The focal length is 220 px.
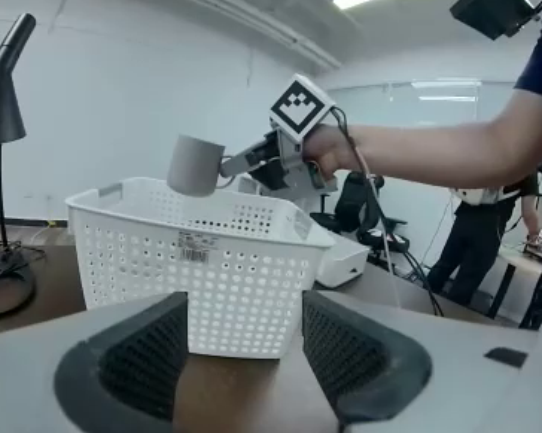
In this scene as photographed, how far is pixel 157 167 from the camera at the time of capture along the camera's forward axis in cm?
237.6

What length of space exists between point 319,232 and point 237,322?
16.9cm

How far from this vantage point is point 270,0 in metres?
2.257

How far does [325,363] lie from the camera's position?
0.081 metres

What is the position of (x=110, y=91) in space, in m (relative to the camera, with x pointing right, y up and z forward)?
(-1.687, 1.300, 1.789)

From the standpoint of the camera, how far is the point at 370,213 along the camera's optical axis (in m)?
2.550

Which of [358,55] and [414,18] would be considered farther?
[358,55]

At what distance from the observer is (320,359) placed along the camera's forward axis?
8.4cm

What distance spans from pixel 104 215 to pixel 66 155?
250.5cm

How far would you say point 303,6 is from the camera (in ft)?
8.117

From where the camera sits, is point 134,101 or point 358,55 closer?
point 134,101

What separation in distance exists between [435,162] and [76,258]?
710mm

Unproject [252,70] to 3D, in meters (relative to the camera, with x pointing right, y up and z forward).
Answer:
(-0.224, 2.039, 2.734)

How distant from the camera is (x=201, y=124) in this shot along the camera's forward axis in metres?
2.548

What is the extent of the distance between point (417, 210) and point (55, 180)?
162.17 inches

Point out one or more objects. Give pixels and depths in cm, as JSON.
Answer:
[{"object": "mug", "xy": [198, 165], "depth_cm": 31.6}, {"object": "basket", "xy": [194, 261], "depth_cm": 25.6}]

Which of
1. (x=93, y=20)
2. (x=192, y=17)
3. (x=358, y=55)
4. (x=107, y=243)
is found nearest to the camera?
(x=107, y=243)

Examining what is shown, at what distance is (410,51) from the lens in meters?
2.296
